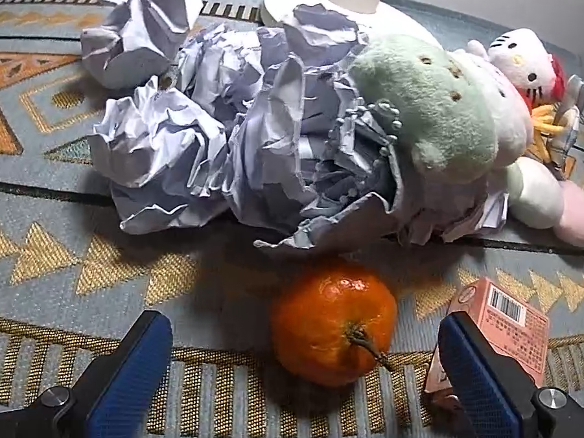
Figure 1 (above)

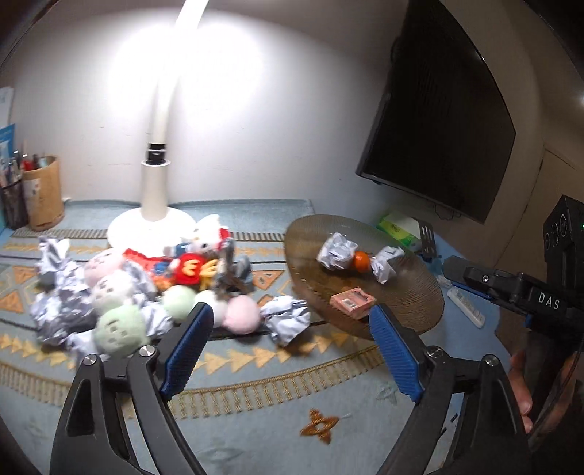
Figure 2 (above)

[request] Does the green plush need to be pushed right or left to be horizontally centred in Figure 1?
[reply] left
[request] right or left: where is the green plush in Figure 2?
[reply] left
